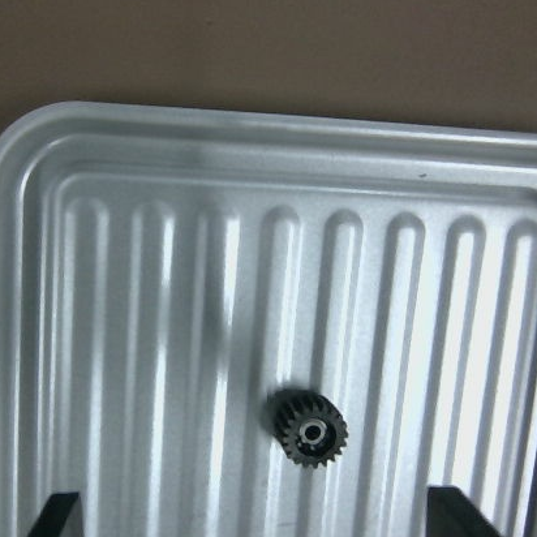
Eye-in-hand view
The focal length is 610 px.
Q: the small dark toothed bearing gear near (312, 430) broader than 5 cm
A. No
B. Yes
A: A
